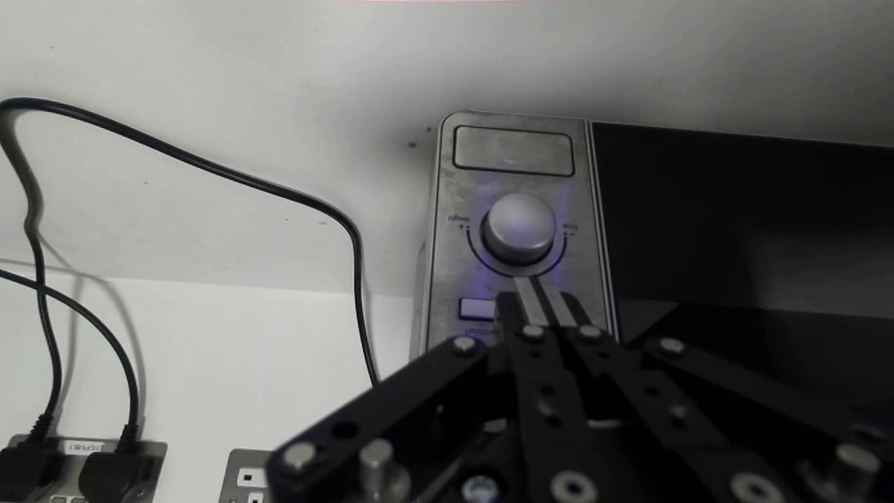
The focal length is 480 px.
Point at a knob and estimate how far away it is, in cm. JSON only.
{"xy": [521, 228], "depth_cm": 20.5}
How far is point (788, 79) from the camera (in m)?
0.239
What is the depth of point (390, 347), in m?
0.507
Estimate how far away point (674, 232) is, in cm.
22.2
